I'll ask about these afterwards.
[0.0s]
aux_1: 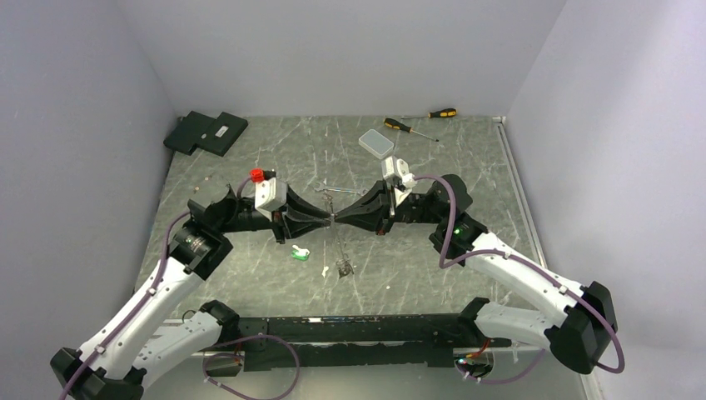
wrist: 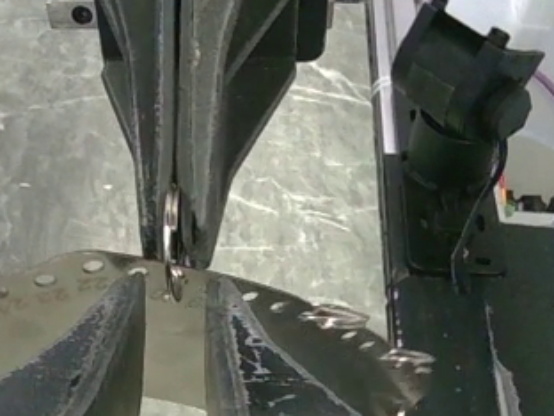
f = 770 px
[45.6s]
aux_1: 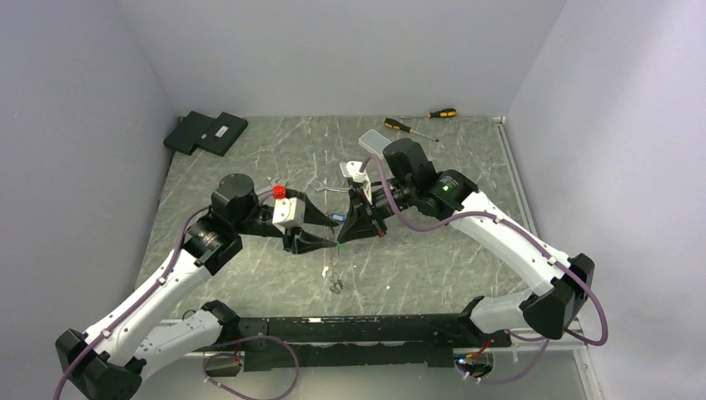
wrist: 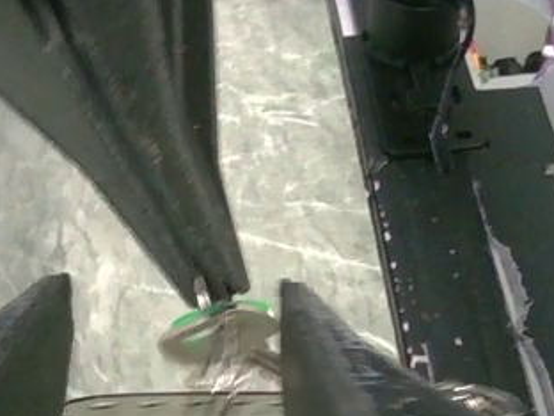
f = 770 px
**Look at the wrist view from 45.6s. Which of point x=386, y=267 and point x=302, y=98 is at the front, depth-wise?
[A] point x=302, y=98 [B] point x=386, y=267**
B

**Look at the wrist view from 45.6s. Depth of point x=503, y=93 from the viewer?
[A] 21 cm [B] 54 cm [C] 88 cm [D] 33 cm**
B

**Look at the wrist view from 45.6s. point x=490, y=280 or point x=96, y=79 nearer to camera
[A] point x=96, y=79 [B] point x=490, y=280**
A

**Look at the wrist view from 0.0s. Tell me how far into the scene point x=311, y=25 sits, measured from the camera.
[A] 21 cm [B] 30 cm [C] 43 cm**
A

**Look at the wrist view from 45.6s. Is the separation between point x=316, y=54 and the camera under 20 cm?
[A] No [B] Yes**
A

